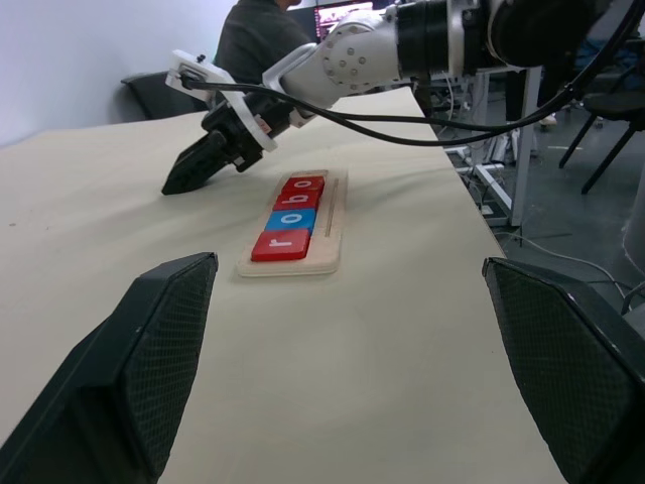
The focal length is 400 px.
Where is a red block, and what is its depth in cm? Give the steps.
Location: (276, 246)
Edges: (254, 247), (309, 244)
Span in pixels = sqrt((309 - 254)**2 + (247 - 244)**2) = 55 px
Real span ~ 3.5 cm
Depth = focal length * real span / span in pixels = 400 * 3.5 / 55 = 25.5 cm
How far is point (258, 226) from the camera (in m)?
0.298
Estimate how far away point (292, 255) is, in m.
0.239
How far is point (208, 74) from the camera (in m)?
0.330
